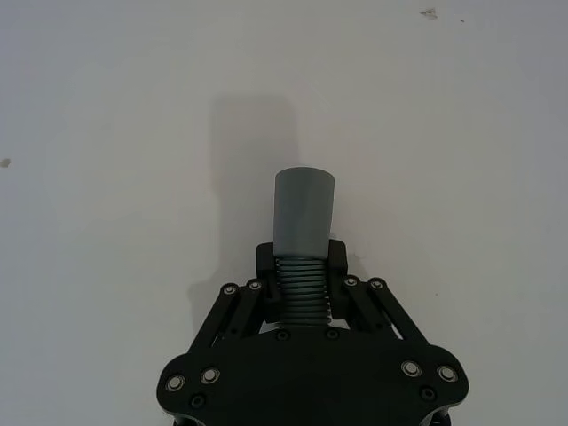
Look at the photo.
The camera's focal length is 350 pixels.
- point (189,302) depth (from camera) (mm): 176
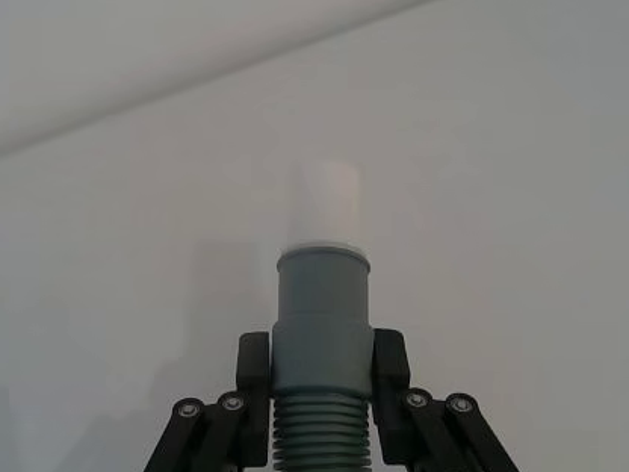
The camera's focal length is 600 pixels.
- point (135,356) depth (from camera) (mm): 246
